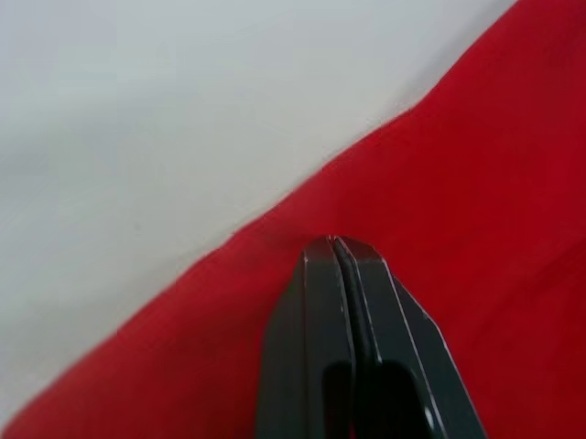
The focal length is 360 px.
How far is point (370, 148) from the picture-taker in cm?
10.3

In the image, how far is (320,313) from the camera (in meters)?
0.06

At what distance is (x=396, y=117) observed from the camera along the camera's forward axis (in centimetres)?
11.5

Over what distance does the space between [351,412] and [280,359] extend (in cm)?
1.6

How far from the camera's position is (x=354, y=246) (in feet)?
0.27

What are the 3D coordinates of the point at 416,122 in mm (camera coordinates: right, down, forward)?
(38, -29, 110)

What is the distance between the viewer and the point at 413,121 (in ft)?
0.36

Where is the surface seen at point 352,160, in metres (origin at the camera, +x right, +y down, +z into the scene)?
(0.017, -0.016, 0.102)

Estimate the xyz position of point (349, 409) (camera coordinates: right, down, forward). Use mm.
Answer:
(9, 31, 58)

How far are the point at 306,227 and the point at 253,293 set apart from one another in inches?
0.96

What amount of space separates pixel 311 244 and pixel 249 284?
0.058 ft

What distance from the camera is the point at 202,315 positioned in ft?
0.26

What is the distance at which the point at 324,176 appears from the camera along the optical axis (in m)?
0.10

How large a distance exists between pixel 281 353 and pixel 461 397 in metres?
0.03

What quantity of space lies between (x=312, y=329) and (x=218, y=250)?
45 mm

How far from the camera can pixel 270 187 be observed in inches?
4.39

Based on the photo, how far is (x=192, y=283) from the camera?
0.285 ft

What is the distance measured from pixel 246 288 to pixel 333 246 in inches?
0.87
